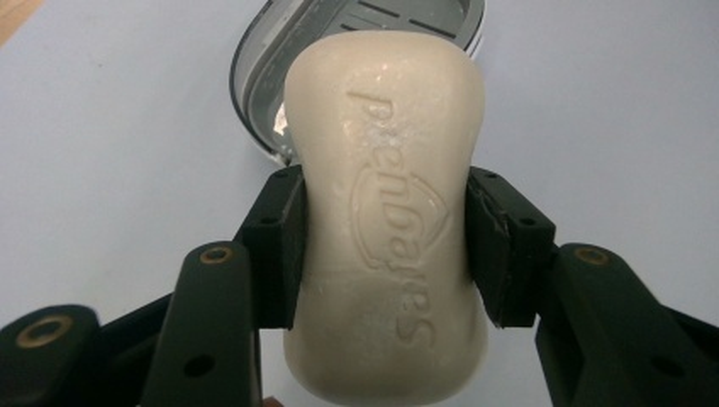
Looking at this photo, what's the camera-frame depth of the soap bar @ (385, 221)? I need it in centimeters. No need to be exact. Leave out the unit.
9
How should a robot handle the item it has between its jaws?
Hold it by its narrower middle with a firm but gentle grip, since soap can be slippery and its surface can dent.
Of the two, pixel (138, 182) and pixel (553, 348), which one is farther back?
pixel (138, 182)
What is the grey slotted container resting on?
The grey slotted container is resting on a plain, pale surface.
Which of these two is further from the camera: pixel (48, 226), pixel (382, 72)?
pixel (48, 226)
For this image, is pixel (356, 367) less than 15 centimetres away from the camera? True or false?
true
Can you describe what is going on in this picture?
Two black gripper jaws are holding a cream-coloured bar of soap with raised lettering on it. Behind it, a grey soap dish with slots sits on a pale, mostly bare surface.
